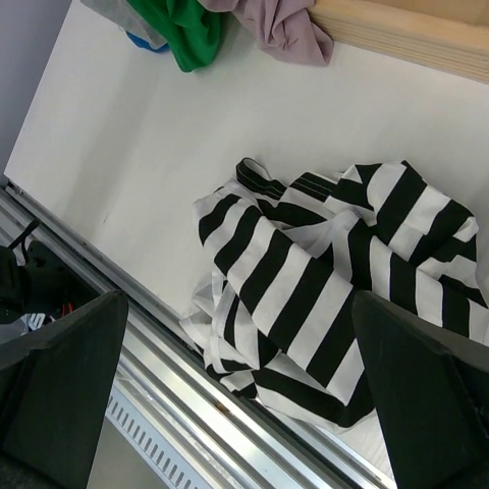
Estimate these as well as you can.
(1) how far left-right is the green cloth @ 191,30 relative to the hand
[inches]
Solution: Left: 2.0 inches.
(2) quick check: the striped garment @ 292,249 left or right of the tool tip
Solution: Right.
(3) From the fingertips, how far forward (along the gripper axis) is the green cloth @ 191,30? [inches]
Solution: 14.3 inches.
(4) remaining end effector advance to the striped garment @ 292,249? [inches]
Solution: 5.0 inches.
